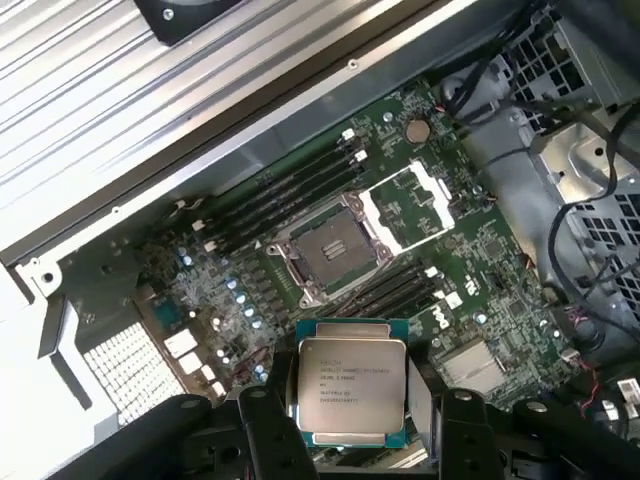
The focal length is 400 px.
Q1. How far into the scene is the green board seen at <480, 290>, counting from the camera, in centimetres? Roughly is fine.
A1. roughly 36 cm

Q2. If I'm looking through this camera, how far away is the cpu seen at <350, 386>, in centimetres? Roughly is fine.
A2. roughly 16 cm

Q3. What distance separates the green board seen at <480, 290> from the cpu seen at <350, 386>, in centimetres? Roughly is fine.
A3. roughly 24 cm

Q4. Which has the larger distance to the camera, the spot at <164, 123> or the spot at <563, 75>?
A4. the spot at <164, 123>

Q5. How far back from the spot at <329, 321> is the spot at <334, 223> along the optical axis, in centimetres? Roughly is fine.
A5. roughly 19 cm

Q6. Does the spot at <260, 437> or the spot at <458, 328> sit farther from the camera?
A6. the spot at <458, 328>

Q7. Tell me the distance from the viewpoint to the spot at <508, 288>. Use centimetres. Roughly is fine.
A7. roughly 36 cm

